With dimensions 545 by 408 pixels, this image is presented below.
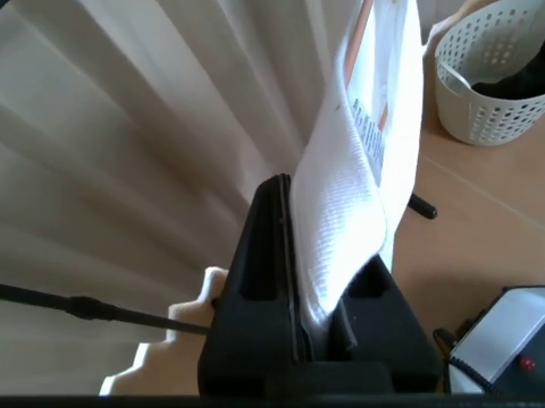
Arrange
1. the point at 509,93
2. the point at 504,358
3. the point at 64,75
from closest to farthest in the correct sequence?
the point at 64,75
the point at 504,358
the point at 509,93

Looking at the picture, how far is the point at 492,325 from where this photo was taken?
0.913 metres

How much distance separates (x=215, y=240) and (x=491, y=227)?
918 millimetres

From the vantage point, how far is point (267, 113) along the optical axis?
98.6cm

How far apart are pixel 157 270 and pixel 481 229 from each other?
1.054 metres

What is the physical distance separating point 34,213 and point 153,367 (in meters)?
0.911

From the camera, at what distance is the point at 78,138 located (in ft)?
2.138

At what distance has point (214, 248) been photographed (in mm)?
1279

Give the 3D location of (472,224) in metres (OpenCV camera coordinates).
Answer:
(0.675, 0.070, 1.242)

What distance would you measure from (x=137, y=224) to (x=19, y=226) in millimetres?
270

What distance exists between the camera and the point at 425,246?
1.263m

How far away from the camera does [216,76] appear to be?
30.66 inches

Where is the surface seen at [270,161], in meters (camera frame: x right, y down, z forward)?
(-0.004, -0.132, 1.142)

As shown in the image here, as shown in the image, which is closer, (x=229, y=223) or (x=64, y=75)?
(x=64, y=75)

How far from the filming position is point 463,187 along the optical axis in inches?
51.21

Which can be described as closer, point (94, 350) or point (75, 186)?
point (75, 186)

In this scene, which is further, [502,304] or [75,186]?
[502,304]

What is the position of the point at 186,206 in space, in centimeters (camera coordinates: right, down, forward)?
(-23.3, 0.7, 101.1)

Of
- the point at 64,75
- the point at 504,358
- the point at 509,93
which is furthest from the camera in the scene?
the point at 509,93

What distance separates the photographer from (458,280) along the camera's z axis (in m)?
1.190

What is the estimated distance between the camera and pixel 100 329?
101.4 centimetres

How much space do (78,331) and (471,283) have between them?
115.7 centimetres

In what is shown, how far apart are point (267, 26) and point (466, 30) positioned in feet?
2.380
